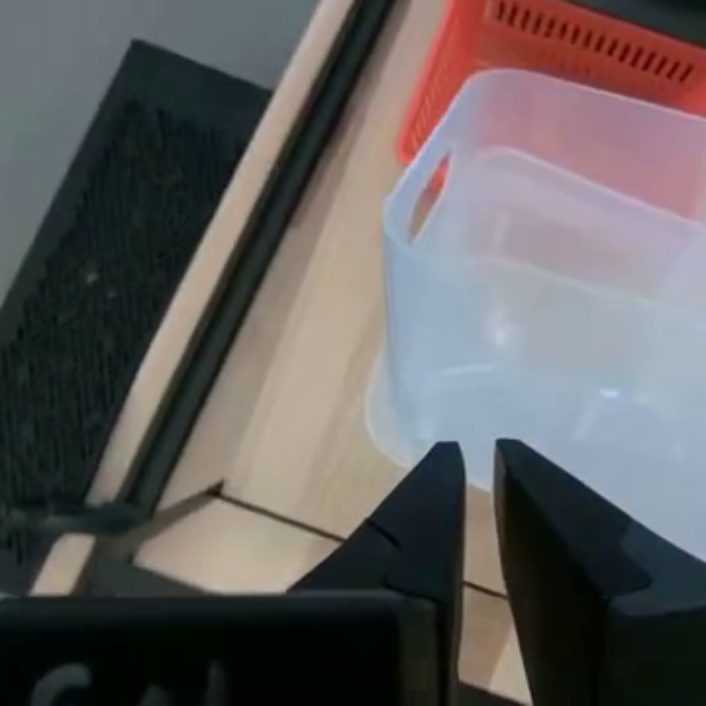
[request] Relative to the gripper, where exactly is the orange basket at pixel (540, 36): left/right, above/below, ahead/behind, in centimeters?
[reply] 6.0 cm right, 10.8 cm up, 31.6 cm forward
